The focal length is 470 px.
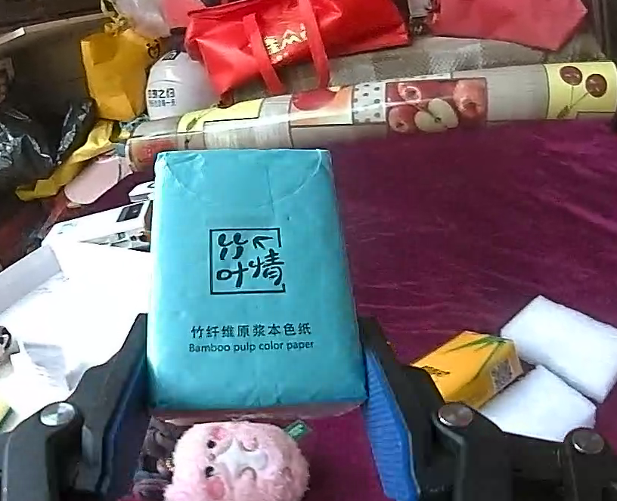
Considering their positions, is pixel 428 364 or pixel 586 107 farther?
pixel 586 107

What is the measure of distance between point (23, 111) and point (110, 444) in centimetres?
122.6

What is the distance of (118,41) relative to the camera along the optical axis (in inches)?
36.73

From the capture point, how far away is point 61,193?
109.8cm

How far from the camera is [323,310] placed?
0.339 ft

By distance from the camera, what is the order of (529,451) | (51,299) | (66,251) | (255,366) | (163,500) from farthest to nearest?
(66,251) > (51,299) > (163,500) > (255,366) > (529,451)

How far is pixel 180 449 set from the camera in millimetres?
228

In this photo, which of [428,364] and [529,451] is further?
[428,364]

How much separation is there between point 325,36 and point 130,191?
0.421 metres

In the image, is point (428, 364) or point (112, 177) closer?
point (428, 364)

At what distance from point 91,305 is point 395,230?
0.320 meters

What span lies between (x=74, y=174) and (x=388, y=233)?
0.917m

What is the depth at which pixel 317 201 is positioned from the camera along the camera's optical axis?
116 millimetres

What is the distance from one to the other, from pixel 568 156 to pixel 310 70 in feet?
1.507

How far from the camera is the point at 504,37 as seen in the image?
67.5 cm

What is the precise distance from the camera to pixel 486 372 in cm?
24.6

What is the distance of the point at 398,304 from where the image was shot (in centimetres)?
37.4

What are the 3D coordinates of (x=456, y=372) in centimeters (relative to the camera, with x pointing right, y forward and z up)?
(8.5, 25.1, -7.0)

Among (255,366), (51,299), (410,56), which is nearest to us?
(255,366)

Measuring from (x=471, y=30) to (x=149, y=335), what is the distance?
2.623 feet

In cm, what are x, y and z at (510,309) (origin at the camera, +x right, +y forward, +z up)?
(15.7, 33.7, -4.8)

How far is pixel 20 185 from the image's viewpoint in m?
1.131

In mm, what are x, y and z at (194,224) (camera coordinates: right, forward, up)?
(-27, 110, 6)
